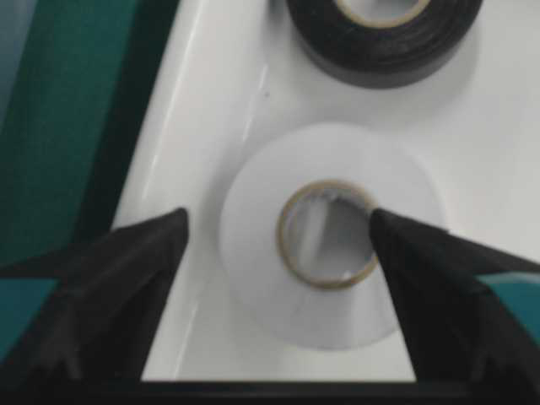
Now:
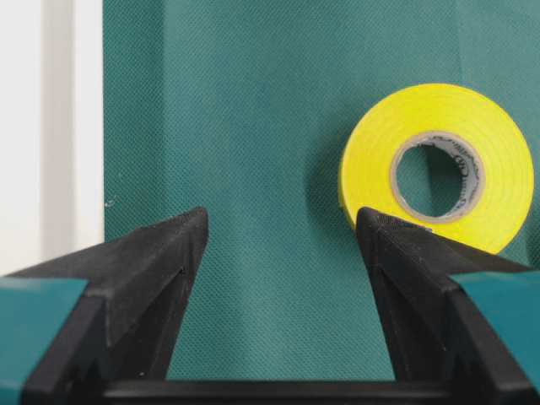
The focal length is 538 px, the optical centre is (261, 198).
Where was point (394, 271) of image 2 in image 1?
on the gripper
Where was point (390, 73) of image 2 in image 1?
out of view
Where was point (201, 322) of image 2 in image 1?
out of view
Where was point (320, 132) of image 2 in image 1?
out of view
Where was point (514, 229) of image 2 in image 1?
out of view
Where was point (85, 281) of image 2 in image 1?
on the gripper
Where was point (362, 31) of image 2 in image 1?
out of view
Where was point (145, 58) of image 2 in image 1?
out of view
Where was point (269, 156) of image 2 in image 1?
out of view
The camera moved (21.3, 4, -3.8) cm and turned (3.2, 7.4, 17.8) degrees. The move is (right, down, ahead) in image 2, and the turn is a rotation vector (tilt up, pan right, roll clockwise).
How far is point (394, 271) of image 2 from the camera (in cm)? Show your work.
Same point in image 1: it moves with the camera, so can't triangulate
Depth ~ 12.6 cm
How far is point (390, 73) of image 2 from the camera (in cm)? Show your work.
Same point in image 1: out of view, so can't triangulate
Depth ~ 23.2 cm
